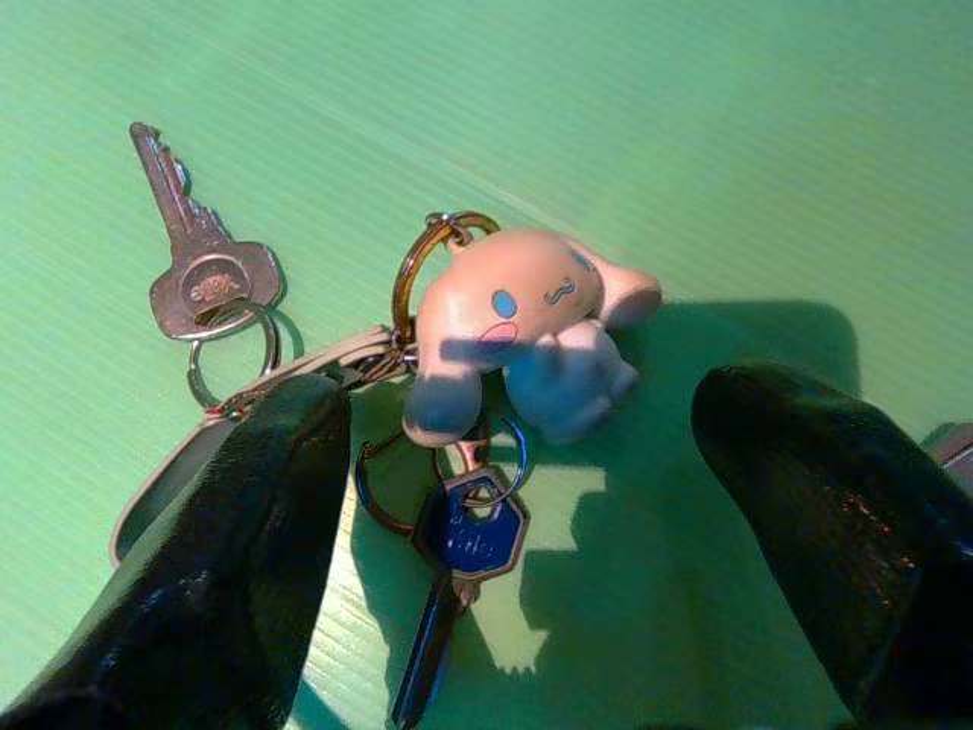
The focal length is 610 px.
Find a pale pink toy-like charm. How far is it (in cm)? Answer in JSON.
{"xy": [525, 303], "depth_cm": 10.3}
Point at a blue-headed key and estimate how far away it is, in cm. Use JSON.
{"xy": [472, 528], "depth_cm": 11.0}
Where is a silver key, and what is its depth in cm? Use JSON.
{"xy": [215, 269], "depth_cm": 12.6}
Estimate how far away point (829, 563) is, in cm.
7.3
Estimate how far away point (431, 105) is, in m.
0.14
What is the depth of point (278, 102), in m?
0.14
